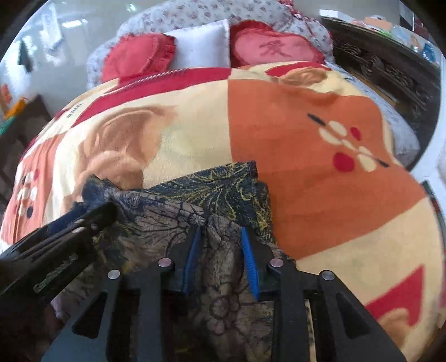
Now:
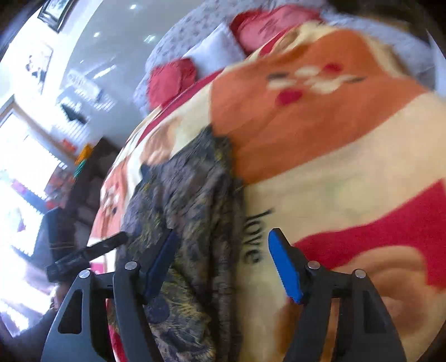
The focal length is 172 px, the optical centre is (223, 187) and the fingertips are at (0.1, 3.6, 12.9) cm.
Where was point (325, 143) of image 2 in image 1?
[361, 226]
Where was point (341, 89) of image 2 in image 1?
[377, 171]
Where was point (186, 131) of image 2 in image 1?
[184, 143]
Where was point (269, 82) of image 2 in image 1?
[312, 124]
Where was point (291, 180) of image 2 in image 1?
[330, 258]
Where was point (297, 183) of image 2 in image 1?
[334, 262]
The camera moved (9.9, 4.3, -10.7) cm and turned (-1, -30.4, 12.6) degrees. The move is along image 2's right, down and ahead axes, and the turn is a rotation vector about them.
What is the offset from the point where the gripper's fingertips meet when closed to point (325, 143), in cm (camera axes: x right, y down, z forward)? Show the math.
In image 1: (361, 226)
Lens distortion: too large to triangulate
Depth by eye ≈ 14.5 cm
Right of the camera ≈ 10.2 cm
Down from the camera ≈ -4.3 cm
From the fingertips = (right, down, depth) − fingertips = (10.2, -4.3, 14.5) − (0.1, 3.6, 12.9) = (10.1, -7.9, 1.6) cm
Between the fingers? no
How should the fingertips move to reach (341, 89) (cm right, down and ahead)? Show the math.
In image 1: (377, 171)
Lens distortion: too large to triangulate
Depth by eye ≈ 13.9 cm
Right of the camera ≈ 13.6 cm
Down from the camera ≈ -11.3 cm
From the fingertips = (right, down, depth) − fingertips = (13.6, -11.3, 13.9) − (0.1, 3.6, 12.9) = (13.5, -14.9, 1.0) cm
Between the fingers? no
